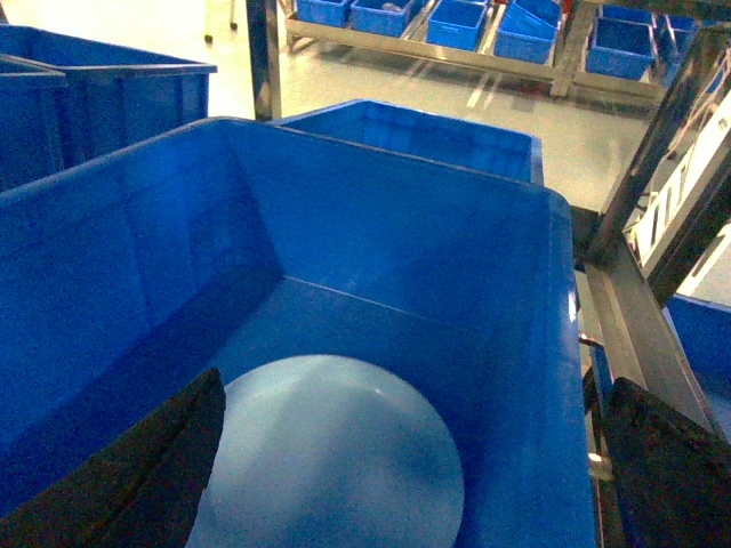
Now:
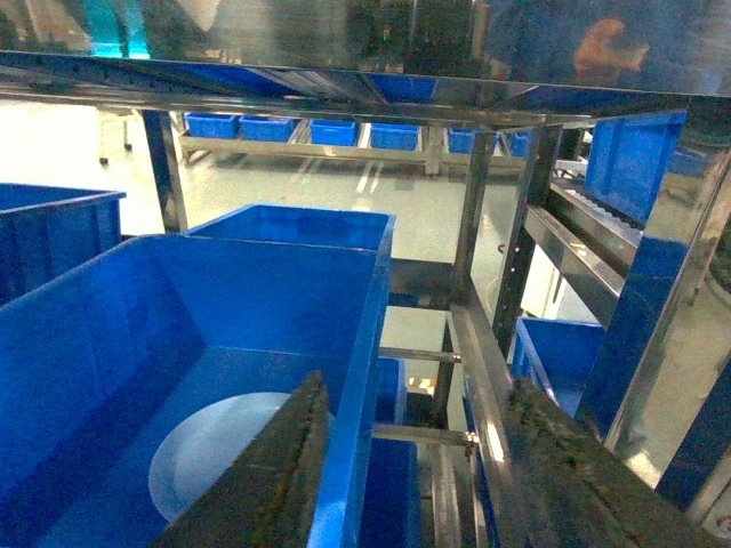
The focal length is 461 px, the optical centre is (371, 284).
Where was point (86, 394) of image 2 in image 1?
[126, 321]
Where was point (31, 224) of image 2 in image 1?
[106, 88]
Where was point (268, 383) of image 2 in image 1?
[360, 344]
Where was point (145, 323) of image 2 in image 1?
[213, 235]
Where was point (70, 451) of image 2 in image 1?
[98, 395]
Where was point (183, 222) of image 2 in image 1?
[276, 110]
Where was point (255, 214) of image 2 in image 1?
[361, 111]
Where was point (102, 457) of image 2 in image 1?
[134, 412]
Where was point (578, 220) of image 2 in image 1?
out of view
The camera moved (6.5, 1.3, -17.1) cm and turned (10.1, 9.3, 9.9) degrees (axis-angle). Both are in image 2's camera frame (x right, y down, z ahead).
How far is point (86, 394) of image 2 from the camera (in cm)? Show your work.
In image 1: (126, 321)
Lens distortion: small
With the camera's turn undone = (126, 321) rotated by (-10.1, -9.3, -9.9) degrees = (27, 470)
Parallax in y = 470 - 394 = 76 px
Pixels from centre = 470 - 284 = 186 px
Depth = (focal length * move down - pixels from centre * move ahead) / parallax = (461 * 1.3 - 186 * (-17.1)) / 76 = (599.3 - (-3180.6)) / 76 = 3779.9 / 76 = 49.7 cm
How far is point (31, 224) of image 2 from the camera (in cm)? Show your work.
In image 1: (106, 88)
Lens distortion: small
With the camera's turn undone = (106, 88) rotated by (-10.1, -9.3, -9.9) degrees = (-13, 218)
Parallax in x = -13 - 31 = -44 px
Pixels from centre = -13 - 371 = -384 px
Depth = (focal length * move right - pixels from centre * move ahead) / parallax = (461 * 6.5 - (-384) * (-17.1)) / (-44) = (2996.5 - 6566.4) / (-44) = -3569.9 / (-44) = 81.1 cm
